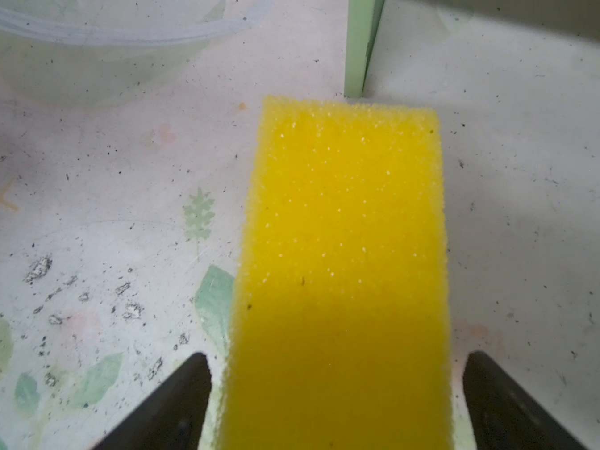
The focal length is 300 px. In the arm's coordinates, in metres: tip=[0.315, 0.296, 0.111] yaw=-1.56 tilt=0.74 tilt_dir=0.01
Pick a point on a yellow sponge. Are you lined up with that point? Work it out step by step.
Yellow sponge: at (338, 374)
Spot straight below the gripper: (334, 370)
Gap right in the image ≈ 0.001 m
Gap up in the image ≈ 0.000 m
Image right, in the arm's axes = (cos(yaw), sin(yaw)) = (cos(-1.56), sin(-1.56)) = (0.011, -1.000)
Image up, in the arm's axes = (-sin(yaw), cos(yaw)) = (1.000, 0.011)
Move = gap right · image right + gap up · image up = 0.001 · (0.011, -1.000) + 0.000 · (1.000, 0.011) = (0.000, -0.001) m
New position = tip + move = (0.315, 0.296) + (0.000, -0.001) = (0.315, 0.295) m
Length of the move = √(0.000² + (-0.001)²) = 0.001 m
Lined up (within 0.02 m)? 0.001 < 0.02, so yes
